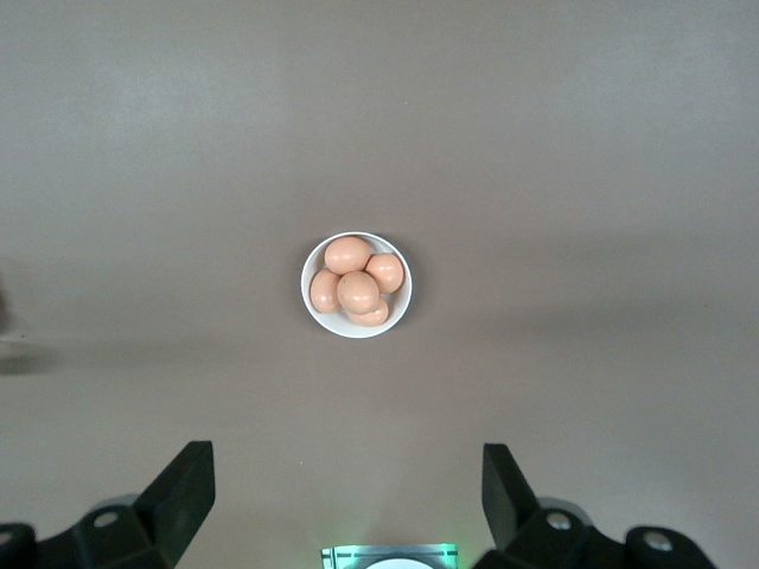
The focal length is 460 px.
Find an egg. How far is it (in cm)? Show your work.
Position in the image: (346, 255)
Edge pixels: (325, 255), (369, 255)
Apparent span = 369 - 325 = 44 px
Actual span ≈ 4.6 cm
Depth = focal length × actual span / apparent span = 460 × 4.6 / 44 = 48.1 cm
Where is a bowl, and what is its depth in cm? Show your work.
Position in the image: (336, 323)
Edge pixels: (301, 285), (412, 285)
Apparent span = 412 - 301 = 111 px
Actual span ≈ 12.0 cm
Depth = focal length × actual span / apparent span = 460 × 12.0 / 111 = 49.7 cm
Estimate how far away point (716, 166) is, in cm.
49.2
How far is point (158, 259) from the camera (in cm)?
54.0
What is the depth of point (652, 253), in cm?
52.1
